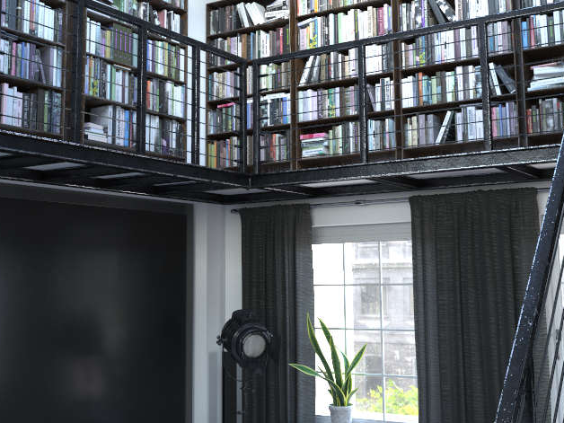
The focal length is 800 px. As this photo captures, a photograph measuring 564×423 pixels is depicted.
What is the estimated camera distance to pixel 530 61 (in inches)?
212

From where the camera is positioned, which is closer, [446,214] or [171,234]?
[446,214]

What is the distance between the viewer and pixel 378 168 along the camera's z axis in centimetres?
507

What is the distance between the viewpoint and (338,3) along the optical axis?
6.10 meters

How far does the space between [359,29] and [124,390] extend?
10.5ft

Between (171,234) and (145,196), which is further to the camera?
(171,234)

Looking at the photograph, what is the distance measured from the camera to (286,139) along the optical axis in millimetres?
6263

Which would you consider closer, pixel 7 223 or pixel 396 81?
pixel 7 223

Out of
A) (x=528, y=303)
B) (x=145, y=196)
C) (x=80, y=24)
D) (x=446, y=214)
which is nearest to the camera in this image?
(x=528, y=303)

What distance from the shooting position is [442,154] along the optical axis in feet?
19.1

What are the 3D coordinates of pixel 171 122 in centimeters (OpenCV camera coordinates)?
(-83, -67, 596)

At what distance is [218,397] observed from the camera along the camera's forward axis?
668cm

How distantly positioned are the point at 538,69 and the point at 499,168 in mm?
861

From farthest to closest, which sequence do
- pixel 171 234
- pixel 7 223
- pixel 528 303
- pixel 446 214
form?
pixel 171 234, pixel 446 214, pixel 7 223, pixel 528 303

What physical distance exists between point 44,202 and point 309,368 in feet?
7.49

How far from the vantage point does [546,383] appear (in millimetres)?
5258

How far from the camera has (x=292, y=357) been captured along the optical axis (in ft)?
20.5

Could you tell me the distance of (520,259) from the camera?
5389mm

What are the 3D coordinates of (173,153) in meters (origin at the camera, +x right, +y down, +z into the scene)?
(-0.81, -0.44, 5.96)

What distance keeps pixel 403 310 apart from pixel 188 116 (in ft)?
7.64

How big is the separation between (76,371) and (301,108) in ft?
8.32

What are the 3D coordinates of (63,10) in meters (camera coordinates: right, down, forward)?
(-1.41, -1.30, 5.12)

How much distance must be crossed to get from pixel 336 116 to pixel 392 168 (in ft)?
3.80
